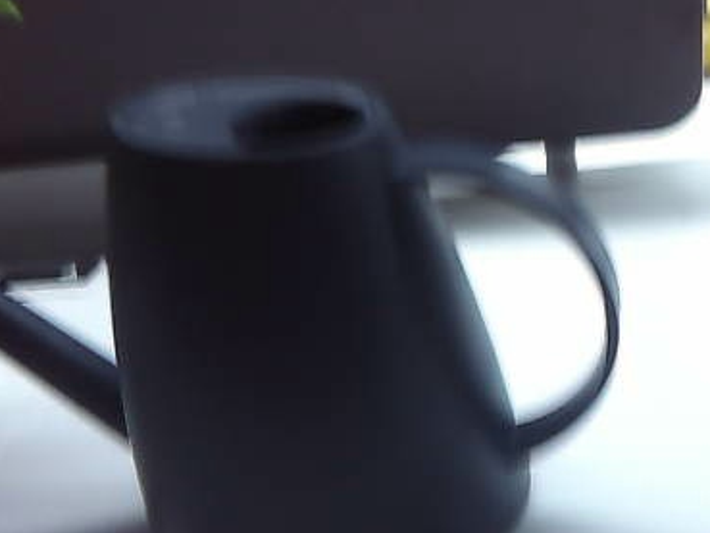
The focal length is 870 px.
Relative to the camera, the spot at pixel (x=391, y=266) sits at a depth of 11 inches.
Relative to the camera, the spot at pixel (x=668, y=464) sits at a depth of 13 inches.
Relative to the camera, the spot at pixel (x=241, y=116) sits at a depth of 12 inches.
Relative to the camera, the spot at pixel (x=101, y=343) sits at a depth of 21 inches.
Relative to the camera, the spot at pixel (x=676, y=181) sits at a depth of 23 inches.
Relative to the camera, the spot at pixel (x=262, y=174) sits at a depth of 10 inches.
